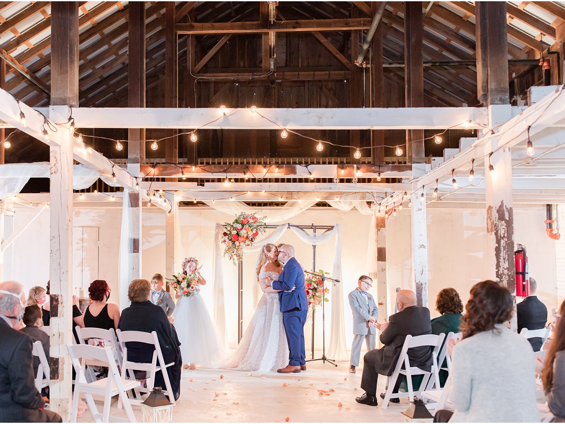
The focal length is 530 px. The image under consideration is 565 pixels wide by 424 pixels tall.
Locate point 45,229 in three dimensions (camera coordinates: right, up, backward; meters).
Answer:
(-6.04, -0.44, -13.50)

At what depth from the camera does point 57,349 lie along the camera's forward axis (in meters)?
5.13

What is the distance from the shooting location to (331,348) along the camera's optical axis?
407 inches

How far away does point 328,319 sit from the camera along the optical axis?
12.9 m

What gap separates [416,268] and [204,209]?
20.9ft

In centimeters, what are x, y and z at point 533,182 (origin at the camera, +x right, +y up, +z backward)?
(423, 49, -897)

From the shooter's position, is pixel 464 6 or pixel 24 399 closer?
pixel 24 399

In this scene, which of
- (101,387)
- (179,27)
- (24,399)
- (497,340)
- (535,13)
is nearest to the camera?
(497,340)

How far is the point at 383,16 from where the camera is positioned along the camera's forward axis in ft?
41.2

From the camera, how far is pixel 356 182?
10215 millimetres

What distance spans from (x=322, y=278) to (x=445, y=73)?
22.2 ft

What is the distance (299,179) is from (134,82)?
459 cm

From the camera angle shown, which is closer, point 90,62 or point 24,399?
point 24,399

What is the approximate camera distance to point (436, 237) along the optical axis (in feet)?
43.9

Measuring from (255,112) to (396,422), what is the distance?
12.0ft

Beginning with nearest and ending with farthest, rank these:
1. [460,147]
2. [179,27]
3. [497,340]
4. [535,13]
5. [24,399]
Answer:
[497,340]
[24,399]
[460,147]
[535,13]
[179,27]

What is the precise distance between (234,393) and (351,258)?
22.7 feet

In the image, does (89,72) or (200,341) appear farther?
(89,72)

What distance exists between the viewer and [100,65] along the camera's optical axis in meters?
12.8

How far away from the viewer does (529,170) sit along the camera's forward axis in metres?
7.69

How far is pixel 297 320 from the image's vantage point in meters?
8.61

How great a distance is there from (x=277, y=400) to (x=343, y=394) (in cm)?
100

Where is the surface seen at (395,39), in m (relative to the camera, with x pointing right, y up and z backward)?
(2.82, 4.32, -13.29)
